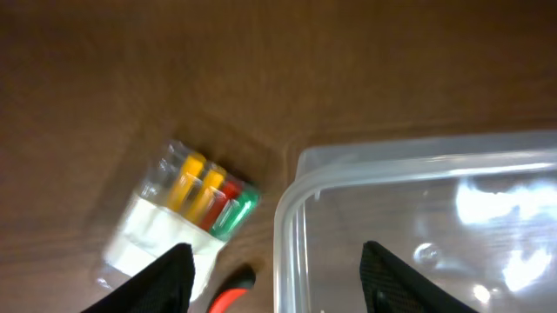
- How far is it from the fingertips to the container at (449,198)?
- roughly 148 millimeters
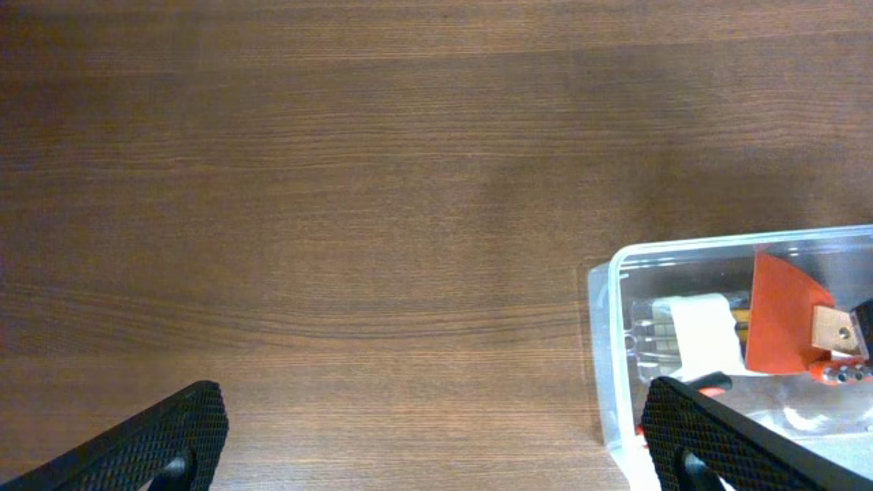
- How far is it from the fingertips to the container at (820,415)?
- roughly 446 millimeters
